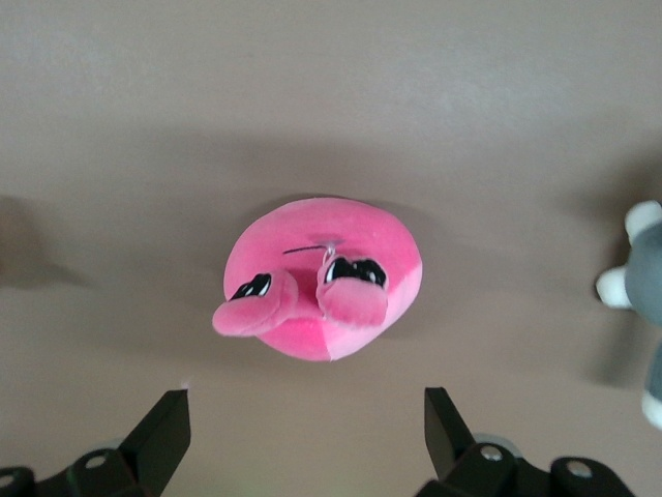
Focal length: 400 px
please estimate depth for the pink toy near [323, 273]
I'd estimate 277 mm.
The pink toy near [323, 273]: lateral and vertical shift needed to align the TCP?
That's 5 mm right and 30 mm up.
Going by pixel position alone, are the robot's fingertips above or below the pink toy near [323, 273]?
In the photo, the robot's fingertips are below the pink toy near [323, 273].
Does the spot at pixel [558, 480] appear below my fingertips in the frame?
Yes.
